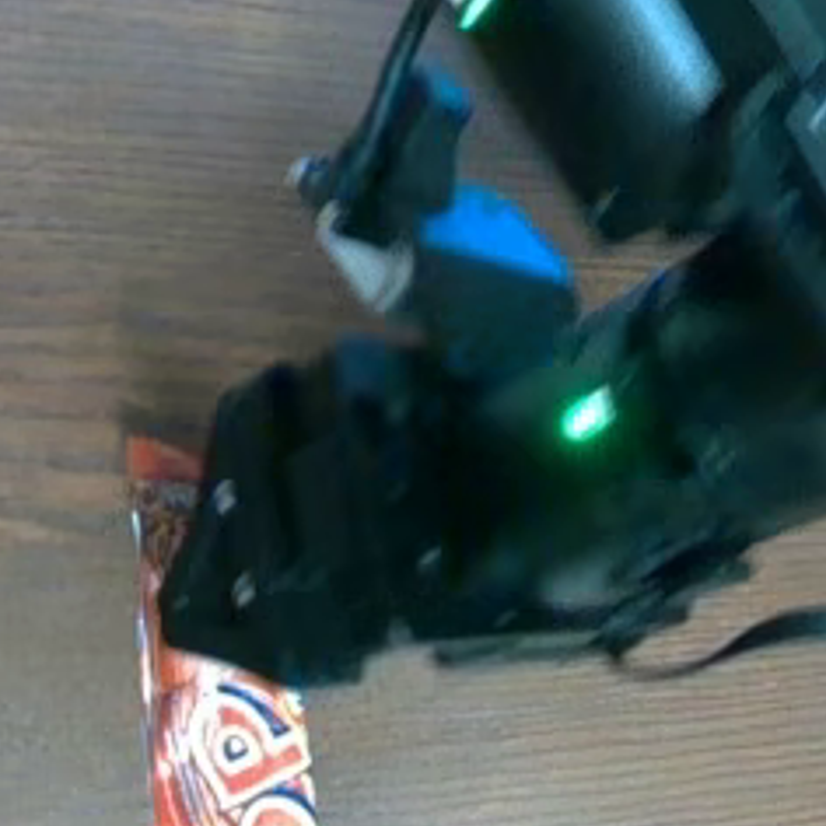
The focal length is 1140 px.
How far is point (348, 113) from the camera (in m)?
0.41
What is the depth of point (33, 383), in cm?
35.4
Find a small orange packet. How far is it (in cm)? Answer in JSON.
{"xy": [222, 719], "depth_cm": 32.3}
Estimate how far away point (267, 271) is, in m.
0.38
